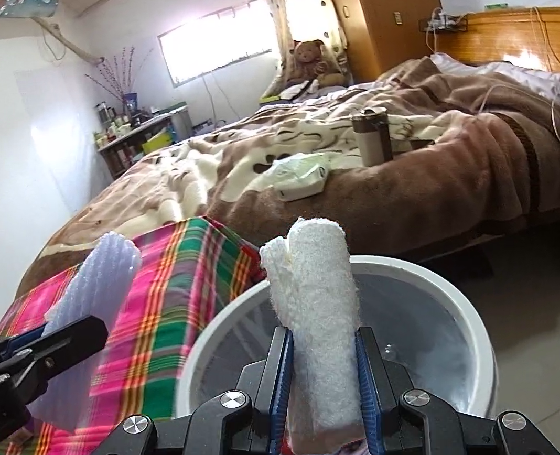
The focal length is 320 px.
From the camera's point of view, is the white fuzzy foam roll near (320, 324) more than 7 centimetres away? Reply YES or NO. YES
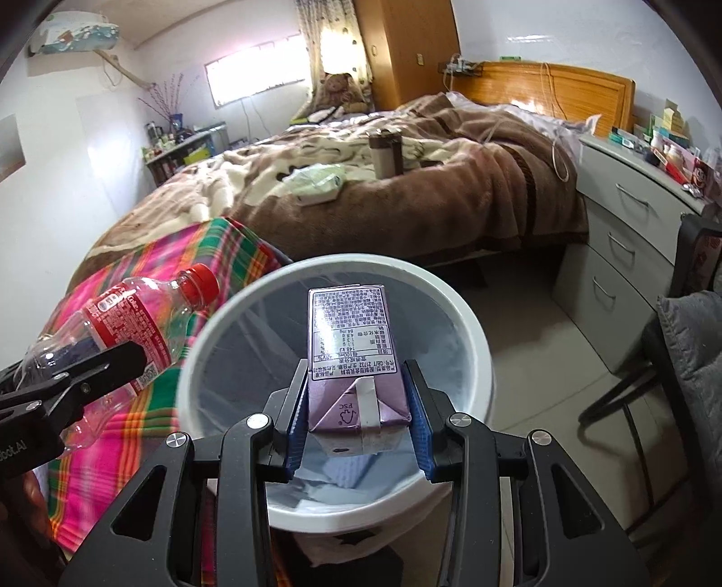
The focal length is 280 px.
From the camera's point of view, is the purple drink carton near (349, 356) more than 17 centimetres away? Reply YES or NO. NO
